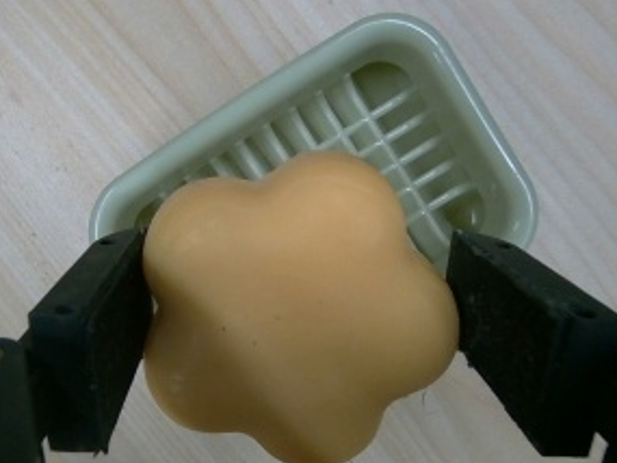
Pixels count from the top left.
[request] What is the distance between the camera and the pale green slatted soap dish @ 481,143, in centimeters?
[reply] About 14.4 cm.
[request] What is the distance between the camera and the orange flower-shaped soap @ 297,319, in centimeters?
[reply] About 7.2 cm.
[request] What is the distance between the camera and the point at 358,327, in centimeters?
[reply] About 7.4 cm.
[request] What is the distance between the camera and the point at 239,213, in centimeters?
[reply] About 7.2 cm.
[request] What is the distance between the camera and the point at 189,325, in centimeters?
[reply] About 7.2 cm.
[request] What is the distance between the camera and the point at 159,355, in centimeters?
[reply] About 7.6 cm.
